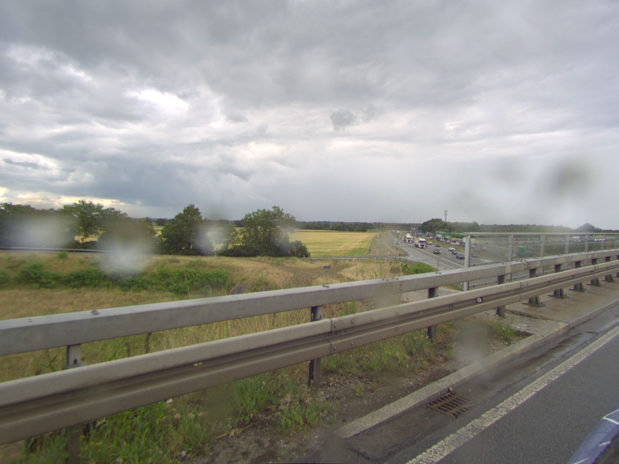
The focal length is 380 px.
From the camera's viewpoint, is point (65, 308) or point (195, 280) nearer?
point (65, 308)

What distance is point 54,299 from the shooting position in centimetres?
6053

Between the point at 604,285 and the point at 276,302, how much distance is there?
50.6 meters

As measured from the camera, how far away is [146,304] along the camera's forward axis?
188 feet

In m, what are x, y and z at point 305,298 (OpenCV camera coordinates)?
(-0.68, 9.49, 57.27)

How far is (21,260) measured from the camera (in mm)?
73966

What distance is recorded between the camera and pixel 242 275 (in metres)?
70.5

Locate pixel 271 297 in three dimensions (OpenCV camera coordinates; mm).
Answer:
(-5970, 9881, 60825)

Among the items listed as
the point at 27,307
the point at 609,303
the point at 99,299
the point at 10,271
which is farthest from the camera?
the point at 10,271

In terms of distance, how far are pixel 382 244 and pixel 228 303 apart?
5370 cm

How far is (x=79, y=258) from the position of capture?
7716 centimetres

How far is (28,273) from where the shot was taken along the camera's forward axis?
71.1 m

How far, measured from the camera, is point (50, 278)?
70211 millimetres

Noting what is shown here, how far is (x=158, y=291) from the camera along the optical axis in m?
68.5

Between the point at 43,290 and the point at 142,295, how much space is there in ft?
60.2

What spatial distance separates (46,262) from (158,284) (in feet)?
79.8

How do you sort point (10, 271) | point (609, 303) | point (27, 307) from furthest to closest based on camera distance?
point (10, 271) → point (27, 307) → point (609, 303)

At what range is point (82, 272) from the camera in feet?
235

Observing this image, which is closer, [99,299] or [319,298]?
[319,298]

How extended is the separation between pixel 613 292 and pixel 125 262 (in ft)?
273

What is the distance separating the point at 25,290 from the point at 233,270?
36.0 m

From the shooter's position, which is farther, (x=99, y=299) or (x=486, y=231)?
(x=99, y=299)

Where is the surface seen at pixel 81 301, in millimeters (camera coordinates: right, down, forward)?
(-34848, 10246, 58355)
